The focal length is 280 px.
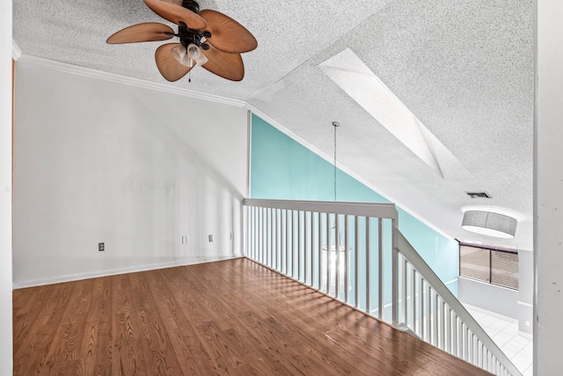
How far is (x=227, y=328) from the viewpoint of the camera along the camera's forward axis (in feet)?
6.91

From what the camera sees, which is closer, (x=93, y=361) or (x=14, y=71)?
(x=93, y=361)

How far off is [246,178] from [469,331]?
10.9 ft

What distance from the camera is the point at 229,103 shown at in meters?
4.21

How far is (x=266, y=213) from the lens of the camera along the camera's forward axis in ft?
12.5

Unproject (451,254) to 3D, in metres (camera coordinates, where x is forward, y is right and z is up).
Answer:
(7.07, 4.37, -1.72)

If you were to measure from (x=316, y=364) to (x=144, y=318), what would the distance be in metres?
1.44

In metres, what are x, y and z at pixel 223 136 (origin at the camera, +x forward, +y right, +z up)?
(4.16, -0.87, 0.77)

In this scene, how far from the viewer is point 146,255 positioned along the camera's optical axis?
3561 millimetres

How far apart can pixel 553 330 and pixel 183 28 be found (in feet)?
7.48

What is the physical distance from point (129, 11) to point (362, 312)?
10.4 ft

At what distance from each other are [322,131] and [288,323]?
118 inches

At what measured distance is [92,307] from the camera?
2451 mm

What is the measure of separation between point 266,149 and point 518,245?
5.03 m

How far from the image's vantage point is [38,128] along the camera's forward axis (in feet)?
9.69

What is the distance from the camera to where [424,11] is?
207 centimetres

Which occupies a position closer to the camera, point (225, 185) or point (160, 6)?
point (160, 6)

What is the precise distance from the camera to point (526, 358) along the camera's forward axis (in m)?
4.97

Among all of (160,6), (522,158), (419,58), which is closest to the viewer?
(160,6)

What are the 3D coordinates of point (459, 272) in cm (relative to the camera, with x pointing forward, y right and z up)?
(732, 473, -224)

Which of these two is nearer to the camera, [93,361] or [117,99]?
[93,361]

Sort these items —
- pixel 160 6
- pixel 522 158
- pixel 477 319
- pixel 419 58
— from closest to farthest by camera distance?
1. pixel 160 6
2. pixel 419 58
3. pixel 522 158
4. pixel 477 319

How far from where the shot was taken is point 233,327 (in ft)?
6.97
